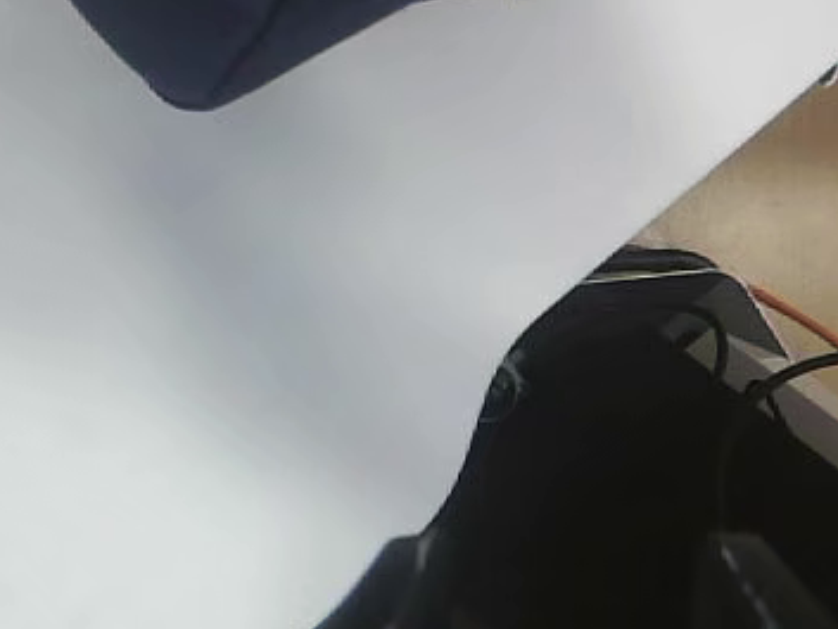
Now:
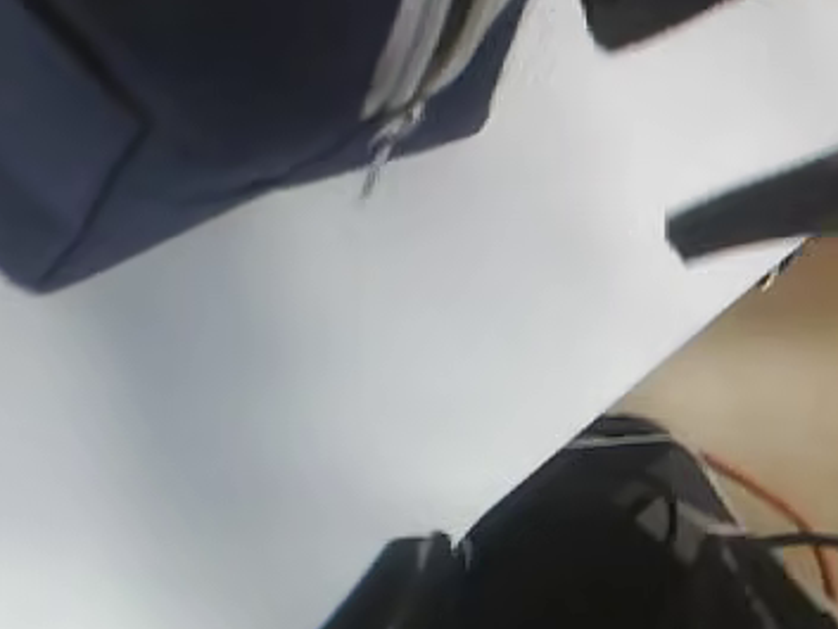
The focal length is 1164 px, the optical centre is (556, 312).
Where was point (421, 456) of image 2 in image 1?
[473, 263]
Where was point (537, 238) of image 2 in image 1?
[591, 29]
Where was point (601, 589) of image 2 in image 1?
[650, 418]
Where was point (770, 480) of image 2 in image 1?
[818, 313]
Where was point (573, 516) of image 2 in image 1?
[620, 347]
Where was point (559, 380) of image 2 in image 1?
[616, 183]
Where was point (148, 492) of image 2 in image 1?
[193, 299]
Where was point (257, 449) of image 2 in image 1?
[303, 255]
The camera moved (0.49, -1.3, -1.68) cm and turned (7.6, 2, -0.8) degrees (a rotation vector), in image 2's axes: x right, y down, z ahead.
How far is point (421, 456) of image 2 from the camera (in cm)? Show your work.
In image 1: (473, 263)
Lens distortion: small
Without the rotation = (473, 263) rotated by (-7.6, -2, 0.8) degrees = (431, 416)
Parallax in y = 416 − 456 = -40 px
Pixels from centre = 416 − 312 = 104 px
Depth = (focal length × move down − pixels from centre × move ahead) ÷ parallax = (1164 × (-1.3) − 104 × (-1.68)) ÷ (-40) = (-1513.2 − (-174.72)) ÷ (-40) = -1338.48 ÷ (-40) = 33.5 cm
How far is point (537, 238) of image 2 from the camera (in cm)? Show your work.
In image 1: (591, 29)
Lens distortion: small
Without the rotation = (591, 29) rotated by (-7.6, -2, 0.8) degrees = (553, 189)
Parallax in y = 189 − 238 = -49 px
Pixels from centre = 189 − 312 = -123 px
Depth = (focal length × move down − pixels from centre × move ahead) ÷ parallax = (1164 × (-1.3) − (-123) × (-1.68)) ÷ (-49) = (-1513.2 − 206.64) ÷ (-49) = -1719.84 ÷ (-49) = 35.1 cm
